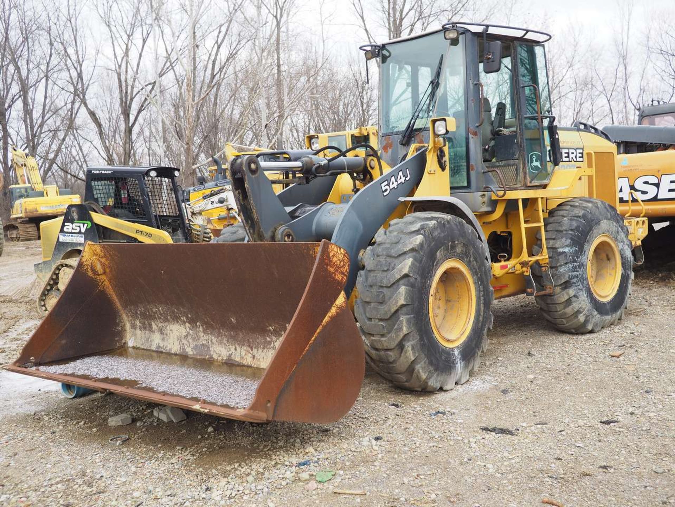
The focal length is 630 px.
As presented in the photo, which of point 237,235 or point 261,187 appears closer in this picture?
point 261,187

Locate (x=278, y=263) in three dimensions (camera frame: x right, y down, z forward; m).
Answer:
(-0.38, 0.06, 4.04)

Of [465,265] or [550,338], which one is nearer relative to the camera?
[465,265]

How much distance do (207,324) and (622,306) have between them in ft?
13.6

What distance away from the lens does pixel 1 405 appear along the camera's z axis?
4656 millimetres

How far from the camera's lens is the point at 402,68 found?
5750 mm

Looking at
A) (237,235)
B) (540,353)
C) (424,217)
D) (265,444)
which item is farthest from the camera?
(237,235)

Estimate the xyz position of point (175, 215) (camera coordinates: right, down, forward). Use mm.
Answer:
(-2348, -549, 9180)

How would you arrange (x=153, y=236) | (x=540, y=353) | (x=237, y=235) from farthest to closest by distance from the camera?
(x=153, y=236), (x=237, y=235), (x=540, y=353)

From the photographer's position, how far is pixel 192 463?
11.4 ft

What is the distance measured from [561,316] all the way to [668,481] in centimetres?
283

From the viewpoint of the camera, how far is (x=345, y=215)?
175 inches

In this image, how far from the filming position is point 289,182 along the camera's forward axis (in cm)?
539

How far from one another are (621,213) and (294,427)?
5.90m

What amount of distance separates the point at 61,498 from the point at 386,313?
2091 mm

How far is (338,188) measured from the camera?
584 centimetres

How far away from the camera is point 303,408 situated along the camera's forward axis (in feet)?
11.1

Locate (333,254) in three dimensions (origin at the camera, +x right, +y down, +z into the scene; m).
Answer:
(-0.02, 0.01, 3.62)

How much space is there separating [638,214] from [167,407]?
7.15 meters

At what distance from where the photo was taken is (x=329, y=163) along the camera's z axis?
17.2ft

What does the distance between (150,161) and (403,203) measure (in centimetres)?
3066

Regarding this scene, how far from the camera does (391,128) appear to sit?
19.0ft

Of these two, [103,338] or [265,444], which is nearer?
[265,444]
